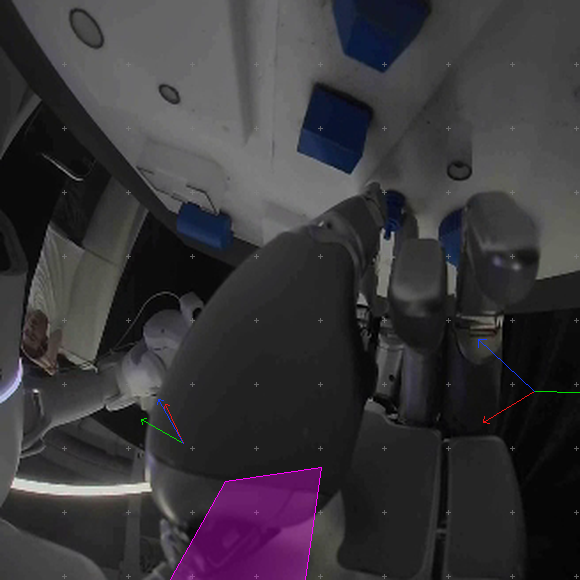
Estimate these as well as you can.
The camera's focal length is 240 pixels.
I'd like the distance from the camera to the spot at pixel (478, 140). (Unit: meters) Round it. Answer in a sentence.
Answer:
The camera is separated from the spot at pixel (478, 140) by 0.07 m.
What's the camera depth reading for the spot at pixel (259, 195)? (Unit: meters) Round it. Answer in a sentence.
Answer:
Along the camera's viewing axis, the spot at pixel (259, 195) is 0.19 m out.
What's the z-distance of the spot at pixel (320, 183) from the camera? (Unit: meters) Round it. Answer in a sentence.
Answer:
The camera is separated from the spot at pixel (320, 183) by 0.13 m.
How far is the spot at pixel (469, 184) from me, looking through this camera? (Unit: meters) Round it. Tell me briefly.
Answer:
The spot at pixel (469, 184) sits 0.09 m from the camera.
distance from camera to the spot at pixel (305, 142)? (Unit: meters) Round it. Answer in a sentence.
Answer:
The scene depth at the spot at pixel (305, 142) is 0.07 m.
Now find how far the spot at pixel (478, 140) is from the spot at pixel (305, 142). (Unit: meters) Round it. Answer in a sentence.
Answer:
The distance of the spot at pixel (305, 142) from the spot at pixel (478, 140) is about 0.07 m.
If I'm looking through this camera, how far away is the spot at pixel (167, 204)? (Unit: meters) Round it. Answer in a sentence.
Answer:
Along the camera's viewing axis, the spot at pixel (167, 204) is 0.31 m out.
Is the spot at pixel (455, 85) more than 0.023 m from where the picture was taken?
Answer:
yes
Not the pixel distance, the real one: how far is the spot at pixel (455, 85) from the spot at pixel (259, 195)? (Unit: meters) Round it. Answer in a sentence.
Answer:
The spot at pixel (455, 85) and the spot at pixel (259, 195) are 0.16 m apart.
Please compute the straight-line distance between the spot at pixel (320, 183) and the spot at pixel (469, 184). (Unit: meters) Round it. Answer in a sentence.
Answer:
From the spot at pixel (320, 183) to the spot at pixel (469, 184) it is 0.08 m.
